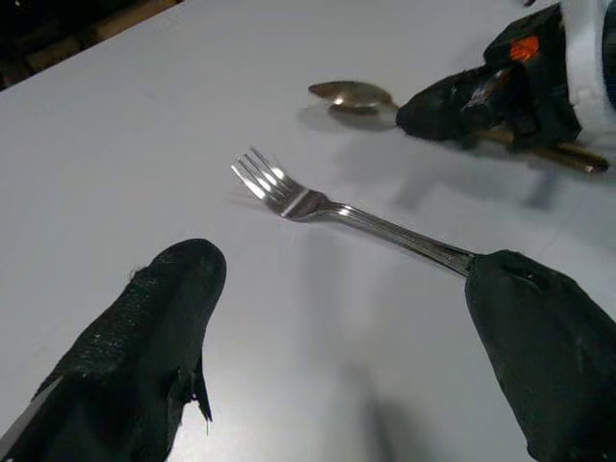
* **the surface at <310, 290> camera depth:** 18.2 cm
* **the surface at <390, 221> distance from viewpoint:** 19.8 cm
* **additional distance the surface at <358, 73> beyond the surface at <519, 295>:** 21.9 cm
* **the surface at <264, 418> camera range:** 14.9 cm
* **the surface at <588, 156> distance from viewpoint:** 19.6 cm
